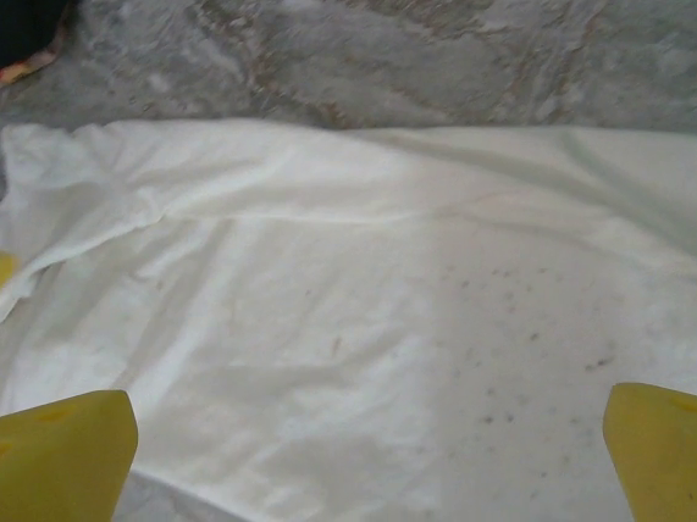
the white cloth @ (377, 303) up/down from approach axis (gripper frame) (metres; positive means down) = 0.10
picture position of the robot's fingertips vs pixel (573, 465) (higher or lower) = higher
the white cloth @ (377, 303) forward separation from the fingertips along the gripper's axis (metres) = 0.18
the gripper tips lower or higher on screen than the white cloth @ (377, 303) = lower
